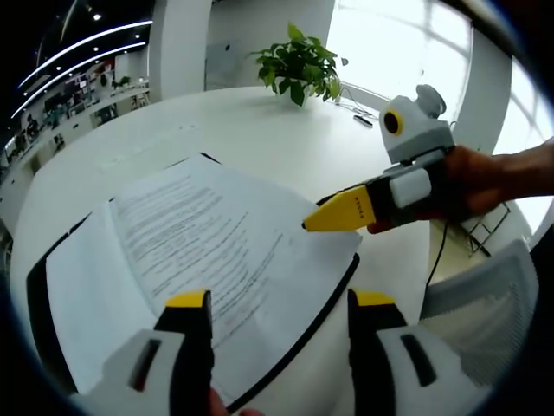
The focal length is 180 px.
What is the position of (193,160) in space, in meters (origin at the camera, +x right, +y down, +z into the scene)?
(-0.148, -0.082, 0.285)

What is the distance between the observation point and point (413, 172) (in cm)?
10.4

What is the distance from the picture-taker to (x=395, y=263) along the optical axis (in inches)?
7.72

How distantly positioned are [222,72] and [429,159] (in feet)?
11.148

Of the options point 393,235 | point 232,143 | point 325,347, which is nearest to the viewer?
point 325,347

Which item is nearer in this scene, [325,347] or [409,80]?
[325,347]

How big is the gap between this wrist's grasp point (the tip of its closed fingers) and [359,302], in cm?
5.2

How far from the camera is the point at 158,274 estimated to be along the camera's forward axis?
14.1cm

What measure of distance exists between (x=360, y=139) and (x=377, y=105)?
1.725 m

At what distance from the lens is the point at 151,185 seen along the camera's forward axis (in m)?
0.225

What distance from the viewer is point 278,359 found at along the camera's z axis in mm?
106

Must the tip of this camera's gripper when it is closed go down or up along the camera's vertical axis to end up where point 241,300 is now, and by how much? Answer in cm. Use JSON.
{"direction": "down", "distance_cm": 2.0}

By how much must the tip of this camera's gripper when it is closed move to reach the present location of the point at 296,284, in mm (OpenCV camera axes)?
(12, 10, 39)

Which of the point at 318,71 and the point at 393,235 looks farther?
the point at 318,71

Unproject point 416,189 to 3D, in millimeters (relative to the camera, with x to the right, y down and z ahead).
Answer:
(97, -13, 101)

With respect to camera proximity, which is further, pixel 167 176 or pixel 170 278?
pixel 167 176

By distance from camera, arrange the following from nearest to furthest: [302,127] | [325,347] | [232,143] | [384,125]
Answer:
[325,347] < [384,125] < [232,143] < [302,127]

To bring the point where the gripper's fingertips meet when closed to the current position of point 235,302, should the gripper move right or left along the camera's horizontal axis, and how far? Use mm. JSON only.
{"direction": "left", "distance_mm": 40}

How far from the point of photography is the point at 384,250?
21.0 cm

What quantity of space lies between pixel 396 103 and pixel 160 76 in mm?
2767

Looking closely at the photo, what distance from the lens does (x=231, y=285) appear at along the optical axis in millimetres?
148

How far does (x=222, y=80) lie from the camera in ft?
8.149

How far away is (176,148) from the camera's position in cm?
32.7

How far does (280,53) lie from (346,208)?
0.763 meters

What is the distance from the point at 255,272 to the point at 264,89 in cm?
121.8

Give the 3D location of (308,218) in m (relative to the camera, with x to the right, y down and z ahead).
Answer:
(0.022, 0.008, 0.136)

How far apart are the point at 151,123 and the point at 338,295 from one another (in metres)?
0.665
